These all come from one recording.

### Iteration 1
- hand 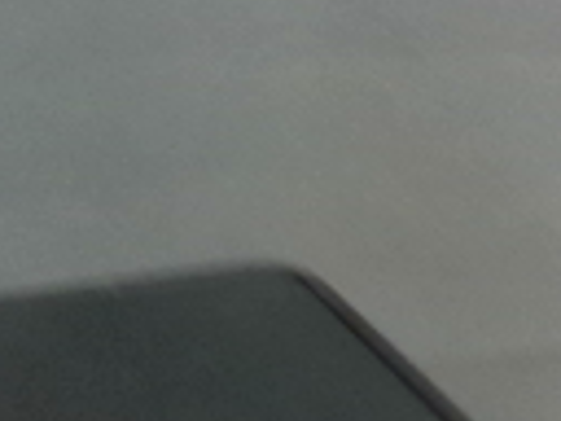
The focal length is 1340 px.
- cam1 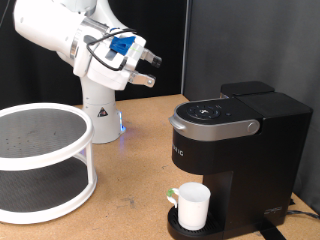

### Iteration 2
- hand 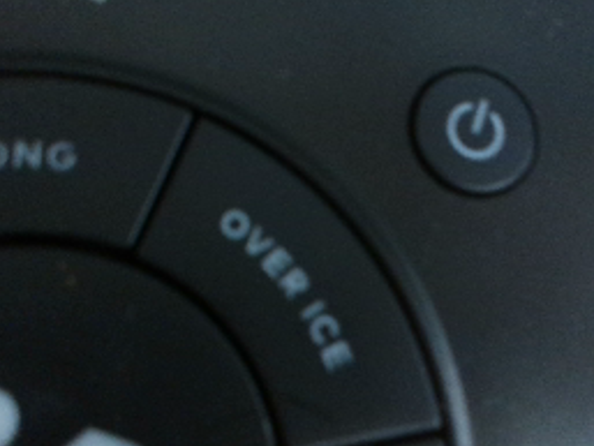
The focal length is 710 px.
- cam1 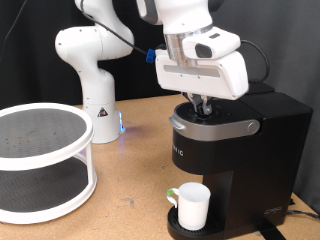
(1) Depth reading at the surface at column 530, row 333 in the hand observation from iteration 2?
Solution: 6.2cm.
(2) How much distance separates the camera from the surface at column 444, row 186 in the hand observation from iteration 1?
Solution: 56.6cm.
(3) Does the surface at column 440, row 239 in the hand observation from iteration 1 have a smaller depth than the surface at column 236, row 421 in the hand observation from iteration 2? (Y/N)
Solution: N.
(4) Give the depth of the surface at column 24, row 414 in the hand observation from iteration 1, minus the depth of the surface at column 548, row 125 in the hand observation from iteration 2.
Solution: 22.0cm.
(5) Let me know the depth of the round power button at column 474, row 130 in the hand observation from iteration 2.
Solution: 6.5cm.
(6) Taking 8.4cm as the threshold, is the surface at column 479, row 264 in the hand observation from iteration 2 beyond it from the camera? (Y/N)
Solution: N.
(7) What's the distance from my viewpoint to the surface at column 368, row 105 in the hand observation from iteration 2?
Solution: 6.4cm.
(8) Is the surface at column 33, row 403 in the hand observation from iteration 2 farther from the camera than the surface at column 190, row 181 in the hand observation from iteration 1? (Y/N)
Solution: N.
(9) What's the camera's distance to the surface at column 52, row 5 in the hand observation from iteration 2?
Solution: 6.1cm.
